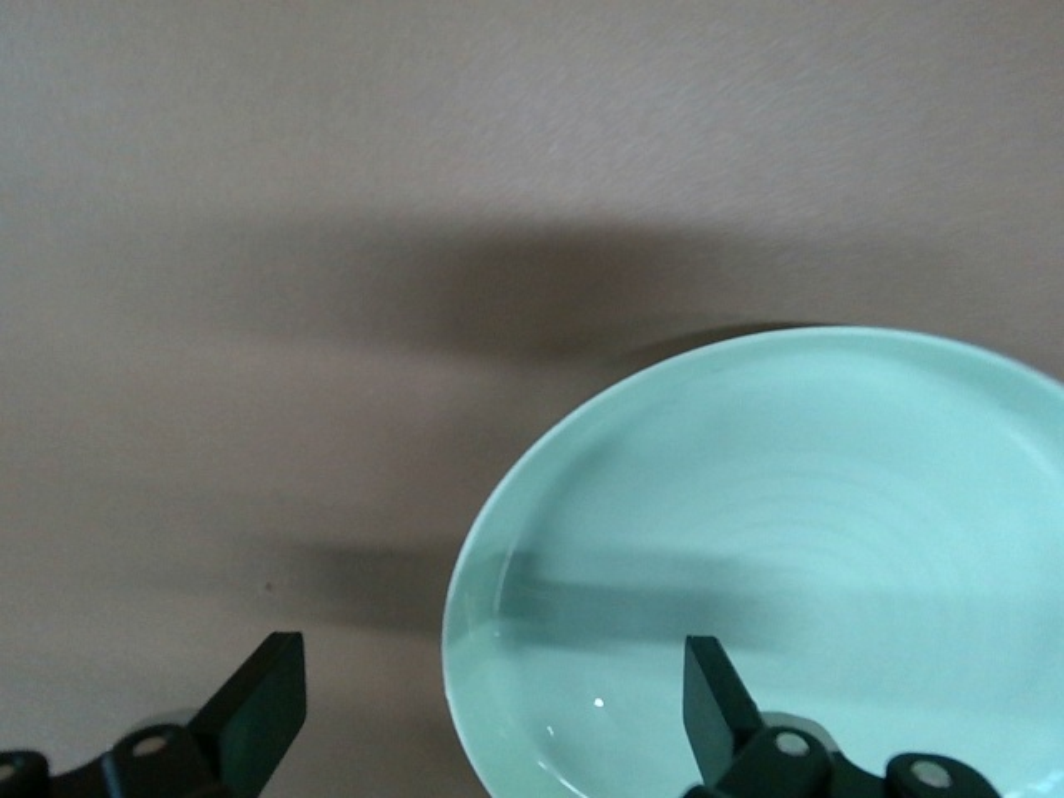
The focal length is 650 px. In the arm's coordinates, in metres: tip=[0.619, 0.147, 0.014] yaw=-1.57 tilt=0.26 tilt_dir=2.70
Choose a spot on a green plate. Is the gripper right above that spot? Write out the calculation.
Green plate: pixel (798, 551)
Going straight down, the gripper lands at: (511, 591)
Offset right in the image: about 0.080 m
Offset up in the image: about 0.017 m
Image right, in the arm's axes = (cos(yaw), sin(yaw)) = (cos(-1.57), sin(-1.57)) = (0.001, -1.000)
Image up, in the arm's axes = (-sin(yaw), cos(yaw)) = (1.000, 0.001)
Move = offset right * image right + offset up * image up = 0.080 * (0.001, -1.000) + 0.017 * (1.000, 0.001) = (0.017, -0.080) m
Target = tip + move = (0.619, 0.147) + (0.017, -0.080) = (0.636, 0.067) m
Distance to move = sqrt(0.017^2 + (-0.080)^2) = 0.082 m
Lined up (within 0.02 m)? 0.082 >= 0.02, so no
